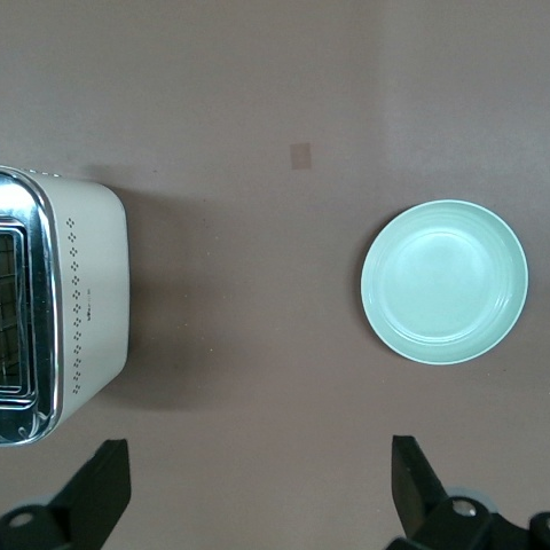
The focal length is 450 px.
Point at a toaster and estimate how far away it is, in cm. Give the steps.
Location: (33, 241)
Opposite edges: (25, 171), (25, 442)
Apparent span = 442 - 171 = 271 px
True span ~ 23.8 cm
Distance = focal length * true span / apparent span = 450 * 23.8 / 271 = 39.5 cm
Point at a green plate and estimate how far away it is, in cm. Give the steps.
Location: (444, 275)
Opposite edges: (361, 282), (527, 282)
Apparent span = 527 - 361 = 166 px
True span ~ 20.0 cm
Distance = focal length * true span / apparent span = 450 * 20.0 / 166 = 54.2 cm
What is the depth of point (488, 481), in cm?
58.5
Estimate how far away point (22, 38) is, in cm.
51.8
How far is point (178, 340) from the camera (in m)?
0.57
